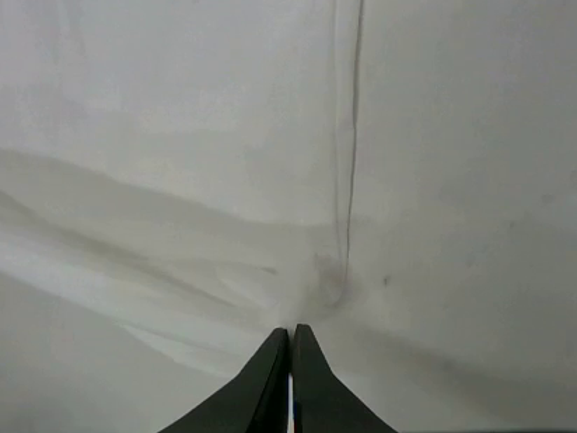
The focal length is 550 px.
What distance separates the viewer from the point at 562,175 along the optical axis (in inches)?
5.73

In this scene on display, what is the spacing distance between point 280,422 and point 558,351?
100mm

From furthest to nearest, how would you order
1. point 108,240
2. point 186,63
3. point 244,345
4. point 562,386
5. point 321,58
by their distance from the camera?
point 108,240
point 186,63
point 244,345
point 321,58
point 562,386

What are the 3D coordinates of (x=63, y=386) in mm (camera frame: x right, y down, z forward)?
(-141, 107, 342)

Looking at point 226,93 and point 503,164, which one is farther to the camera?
point 226,93

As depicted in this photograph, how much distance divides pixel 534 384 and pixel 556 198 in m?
0.053

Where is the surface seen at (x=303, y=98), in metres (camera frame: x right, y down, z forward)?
(0.005, -0.042, 0.205)

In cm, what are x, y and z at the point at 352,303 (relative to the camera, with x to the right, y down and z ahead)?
(2.3, 3.1, 19.3)

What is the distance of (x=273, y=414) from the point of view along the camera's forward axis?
8.5cm

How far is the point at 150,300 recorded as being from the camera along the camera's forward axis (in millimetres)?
262

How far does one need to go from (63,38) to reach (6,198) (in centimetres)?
12.7

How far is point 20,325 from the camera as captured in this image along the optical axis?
38.1 cm

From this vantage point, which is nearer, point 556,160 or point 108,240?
point 556,160

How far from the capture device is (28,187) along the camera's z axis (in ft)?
1.182

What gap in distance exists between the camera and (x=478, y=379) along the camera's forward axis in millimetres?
161

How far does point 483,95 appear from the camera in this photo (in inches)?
6.30

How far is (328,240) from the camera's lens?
0.654 feet

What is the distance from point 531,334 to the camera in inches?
5.94

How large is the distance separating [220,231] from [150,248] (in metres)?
0.052

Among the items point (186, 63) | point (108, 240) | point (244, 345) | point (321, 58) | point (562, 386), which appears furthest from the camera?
point (108, 240)

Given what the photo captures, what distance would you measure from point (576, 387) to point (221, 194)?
152mm

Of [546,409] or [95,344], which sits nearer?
[546,409]

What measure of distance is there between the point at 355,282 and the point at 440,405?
0.164 ft
